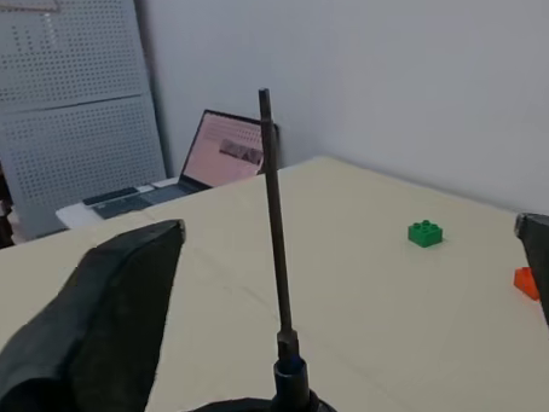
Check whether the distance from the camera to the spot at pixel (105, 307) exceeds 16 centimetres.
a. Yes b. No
b
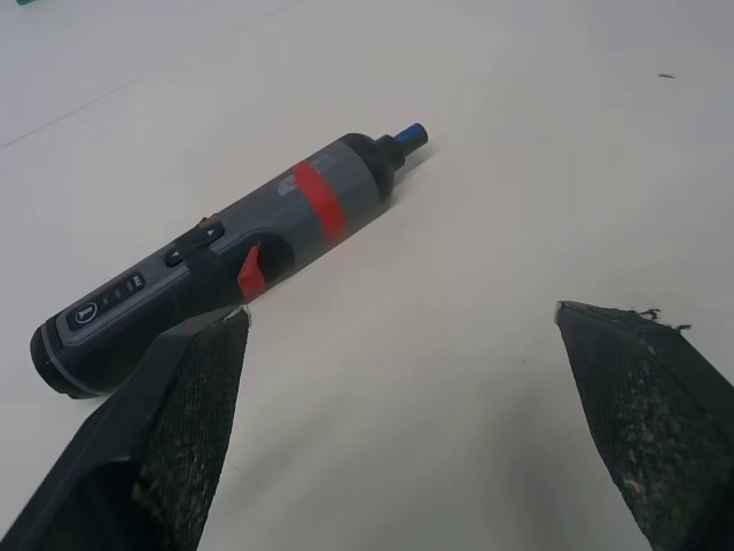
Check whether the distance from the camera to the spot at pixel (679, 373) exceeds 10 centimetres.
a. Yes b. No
b
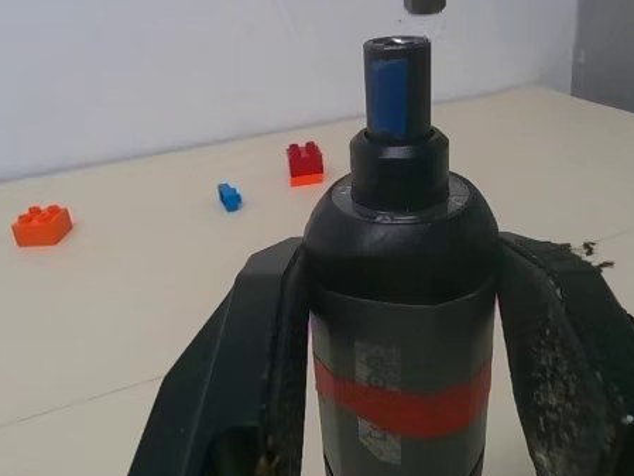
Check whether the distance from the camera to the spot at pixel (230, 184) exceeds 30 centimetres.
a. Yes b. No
a
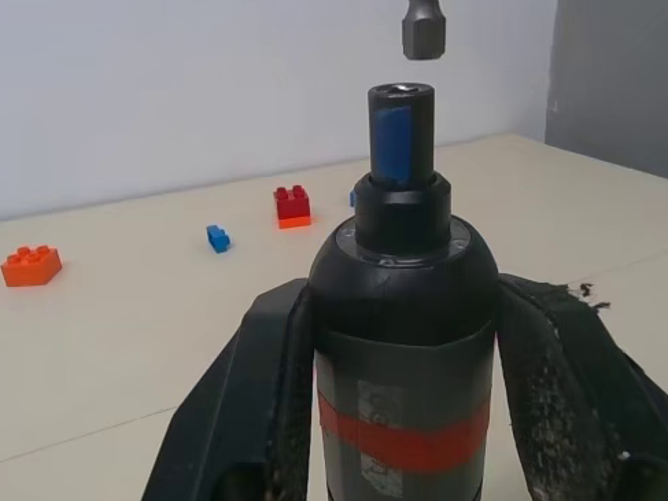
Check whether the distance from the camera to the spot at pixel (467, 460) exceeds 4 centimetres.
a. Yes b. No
a
